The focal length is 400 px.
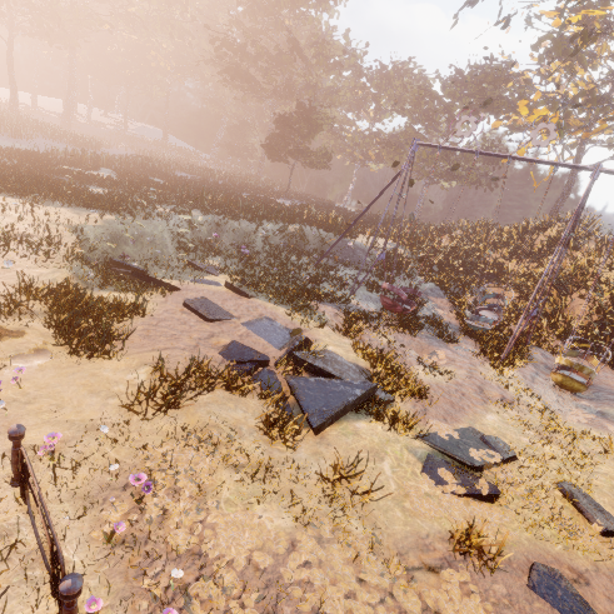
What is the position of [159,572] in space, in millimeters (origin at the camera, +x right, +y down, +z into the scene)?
(-1446, 2600, 3844)

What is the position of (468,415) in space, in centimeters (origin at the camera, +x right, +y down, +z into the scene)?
(361, 245, 899)

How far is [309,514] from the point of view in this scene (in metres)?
5.08

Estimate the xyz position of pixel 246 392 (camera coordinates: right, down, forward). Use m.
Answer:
(-1.12, 1.59, 7.42)

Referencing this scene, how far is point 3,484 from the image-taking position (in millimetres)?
4352

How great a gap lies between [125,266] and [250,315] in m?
4.02

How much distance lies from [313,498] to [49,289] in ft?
24.7

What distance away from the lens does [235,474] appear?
534 centimetres

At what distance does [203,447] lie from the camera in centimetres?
563

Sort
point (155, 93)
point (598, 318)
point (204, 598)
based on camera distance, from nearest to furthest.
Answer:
point (204, 598), point (598, 318), point (155, 93)

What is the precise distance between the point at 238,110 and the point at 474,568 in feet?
246

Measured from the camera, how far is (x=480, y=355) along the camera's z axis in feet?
43.6

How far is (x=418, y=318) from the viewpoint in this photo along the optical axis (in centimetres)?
1498

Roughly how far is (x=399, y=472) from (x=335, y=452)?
3.59 ft

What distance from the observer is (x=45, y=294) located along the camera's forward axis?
8894 mm

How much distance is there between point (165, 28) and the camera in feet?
178

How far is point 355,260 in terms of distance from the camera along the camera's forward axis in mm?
21968

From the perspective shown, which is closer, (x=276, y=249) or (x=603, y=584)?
(x=603, y=584)

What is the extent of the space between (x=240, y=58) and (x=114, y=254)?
1546 inches

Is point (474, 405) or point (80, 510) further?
point (474, 405)

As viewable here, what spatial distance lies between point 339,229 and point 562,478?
64.8 ft

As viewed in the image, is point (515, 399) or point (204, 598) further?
point (515, 399)

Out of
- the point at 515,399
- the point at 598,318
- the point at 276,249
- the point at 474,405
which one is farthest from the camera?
the point at 276,249
